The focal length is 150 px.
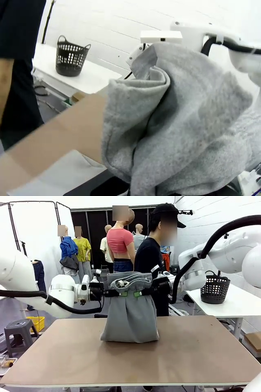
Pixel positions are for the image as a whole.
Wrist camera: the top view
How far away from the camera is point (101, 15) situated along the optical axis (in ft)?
5.102

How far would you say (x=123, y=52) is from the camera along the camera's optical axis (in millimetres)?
1645

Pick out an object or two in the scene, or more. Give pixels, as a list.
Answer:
- training pants [187, 122]

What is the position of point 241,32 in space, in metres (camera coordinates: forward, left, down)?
(1.246, -1.313, -0.788)

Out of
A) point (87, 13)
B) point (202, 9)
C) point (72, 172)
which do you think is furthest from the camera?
point (87, 13)

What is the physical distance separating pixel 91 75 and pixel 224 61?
1407 millimetres

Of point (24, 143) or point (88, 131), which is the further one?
point (88, 131)

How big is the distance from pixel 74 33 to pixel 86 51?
1070mm

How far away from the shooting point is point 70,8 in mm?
1598

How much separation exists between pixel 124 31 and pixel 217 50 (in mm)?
1082

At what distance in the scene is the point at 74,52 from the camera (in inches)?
33.34

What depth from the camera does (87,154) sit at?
46.8cm

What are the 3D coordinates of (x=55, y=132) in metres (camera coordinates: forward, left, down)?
(0.495, 0.276, 0.119)

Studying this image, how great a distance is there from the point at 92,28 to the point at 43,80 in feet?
4.144

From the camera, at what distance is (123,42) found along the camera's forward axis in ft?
5.288

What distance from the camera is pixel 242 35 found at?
1262 mm

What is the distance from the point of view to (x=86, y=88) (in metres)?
0.876

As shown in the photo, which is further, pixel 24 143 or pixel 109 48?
pixel 109 48
